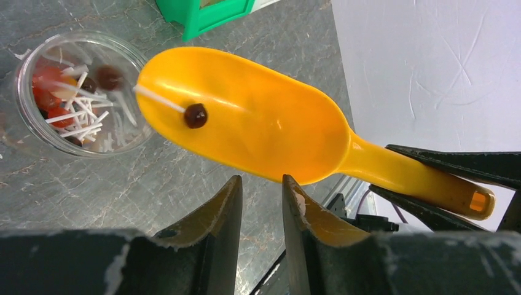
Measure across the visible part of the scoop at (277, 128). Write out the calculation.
True size ≈ 21.3 cm
Endpoints: (139, 75), (491, 210)
Size in the image = √((491 − 139)² + (210 − 75)²) = 377 px
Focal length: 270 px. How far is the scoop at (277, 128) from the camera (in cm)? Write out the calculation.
Distance = focal length × true size ÷ size in the image = 270 × 21.3 ÷ 377 = 15.3 cm
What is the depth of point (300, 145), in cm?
15.6
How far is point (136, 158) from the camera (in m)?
0.259
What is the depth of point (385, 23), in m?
0.603
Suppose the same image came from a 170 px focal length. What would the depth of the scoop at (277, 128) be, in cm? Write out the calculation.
Distance = focal length × true size ÷ size in the image = 170 × 21.3 ÷ 377 = 9.6 cm
